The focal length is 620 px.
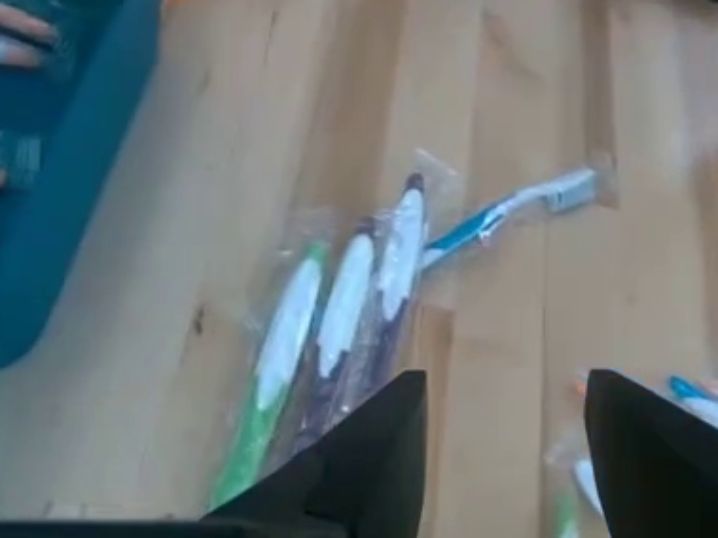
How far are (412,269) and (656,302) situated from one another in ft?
0.44

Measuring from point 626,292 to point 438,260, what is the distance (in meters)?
0.10

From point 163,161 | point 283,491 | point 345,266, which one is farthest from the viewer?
point 163,161

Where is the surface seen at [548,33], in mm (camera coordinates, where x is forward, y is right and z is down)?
(368, 116, -145)

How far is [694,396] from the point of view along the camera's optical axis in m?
0.26

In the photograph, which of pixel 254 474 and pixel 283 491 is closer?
pixel 283 491

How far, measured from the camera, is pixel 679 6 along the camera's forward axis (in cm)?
41.1

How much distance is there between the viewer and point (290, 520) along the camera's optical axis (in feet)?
0.19

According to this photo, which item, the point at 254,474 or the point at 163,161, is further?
the point at 163,161

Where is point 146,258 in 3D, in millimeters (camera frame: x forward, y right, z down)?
(257, -82, -4)

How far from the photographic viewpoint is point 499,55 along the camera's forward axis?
349mm

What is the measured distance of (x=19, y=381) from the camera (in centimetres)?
22.9

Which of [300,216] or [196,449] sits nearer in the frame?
[196,449]

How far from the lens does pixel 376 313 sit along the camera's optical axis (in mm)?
244

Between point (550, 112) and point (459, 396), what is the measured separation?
6.99 inches

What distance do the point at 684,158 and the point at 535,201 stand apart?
11.7cm

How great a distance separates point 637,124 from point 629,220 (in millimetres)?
73

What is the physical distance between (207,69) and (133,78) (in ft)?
0.14

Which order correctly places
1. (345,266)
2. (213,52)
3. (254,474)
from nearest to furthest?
1. (254,474)
2. (345,266)
3. (213,52)

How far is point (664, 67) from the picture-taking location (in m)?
0.38

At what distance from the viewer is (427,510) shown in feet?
0.76

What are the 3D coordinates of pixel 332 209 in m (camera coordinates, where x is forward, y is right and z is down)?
(0.283, -0.011, -0.027)

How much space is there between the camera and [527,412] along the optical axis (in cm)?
25.5
